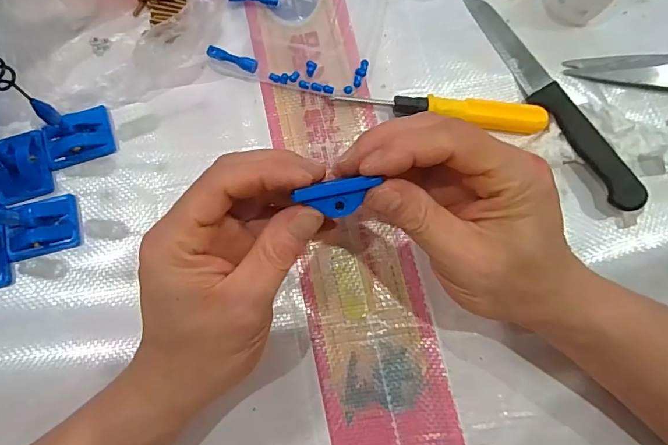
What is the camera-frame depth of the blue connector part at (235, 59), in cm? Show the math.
Edge pixels: (206, 51), (257, 68)
True size parallel to the image plane ≈ 3.8 cm
Apparent size = √((257 - 206)² + (68 - 51)²) = 54 px
Focal length ≈ 460 px
Depth = focal length · true size / apparent size = 460 · 3.8 / 54 = 32.4 cm
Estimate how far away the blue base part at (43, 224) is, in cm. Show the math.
Edge pixels: (5, 237), (79, 218)
True size parallel to the image plane ≈ 4.7 cm
Apparent size = √((79 - 5)² + (237 - 218)²) = 76 px
Depth = focal length · true size / apparent size = 460 · 4.7 / 76 = 28.4 cm
